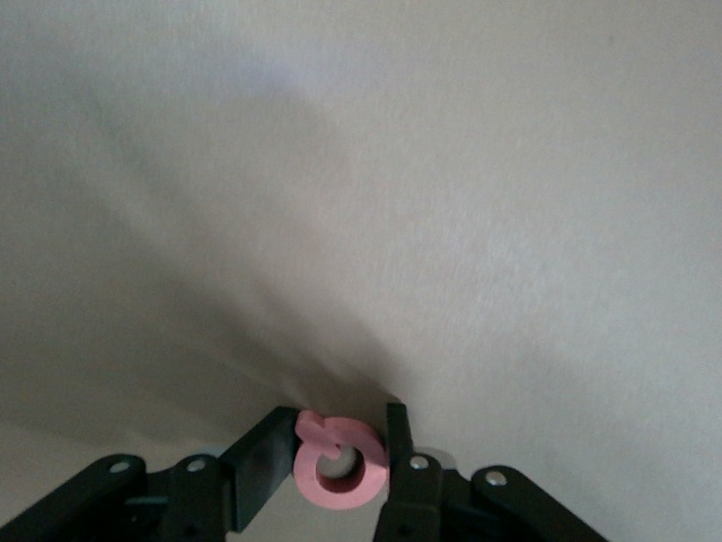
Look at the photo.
**Question:** Report the depth value at point (x=378, y=41). In inches, please.
**Answer:** 5.2

**Question:** Point to a pink letter, then give the depth in inches.
**Answer:** (x=340, y=469), 6.0 inches

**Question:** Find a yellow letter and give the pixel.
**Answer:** Not in view

**Question:** Estimate how far from the lens point (x=631, y=363) is. In inches, please.
**Answer:** 6.3

